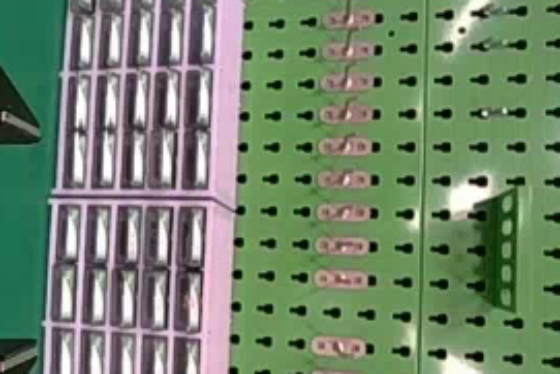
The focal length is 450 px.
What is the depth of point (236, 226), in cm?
70.4
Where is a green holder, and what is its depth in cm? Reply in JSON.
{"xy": [511, 255], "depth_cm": 57.1}
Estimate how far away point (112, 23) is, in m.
0.591
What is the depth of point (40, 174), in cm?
57.3
